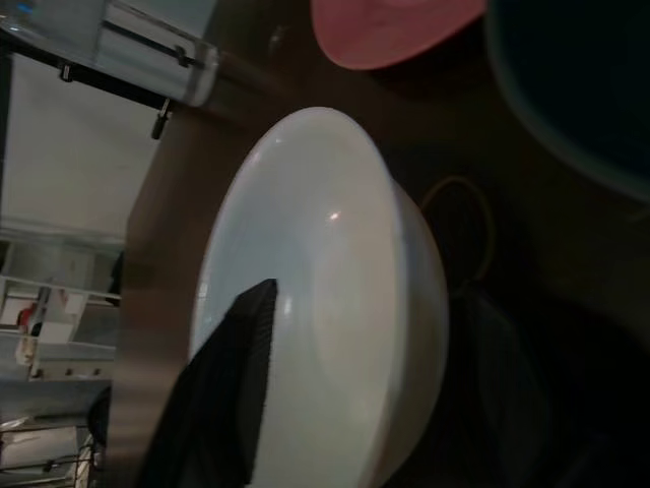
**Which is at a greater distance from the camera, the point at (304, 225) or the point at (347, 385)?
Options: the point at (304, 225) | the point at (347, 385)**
the point at (304, 225)

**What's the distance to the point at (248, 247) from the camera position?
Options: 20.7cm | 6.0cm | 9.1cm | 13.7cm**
20.7cm

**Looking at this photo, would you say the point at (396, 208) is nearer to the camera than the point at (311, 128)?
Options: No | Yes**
Yes

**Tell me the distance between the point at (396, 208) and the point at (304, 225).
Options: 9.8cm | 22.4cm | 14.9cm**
9.8cm

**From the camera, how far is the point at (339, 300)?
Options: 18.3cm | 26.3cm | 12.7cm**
18.3cm

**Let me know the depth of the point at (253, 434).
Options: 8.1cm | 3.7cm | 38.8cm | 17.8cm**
8.1cm

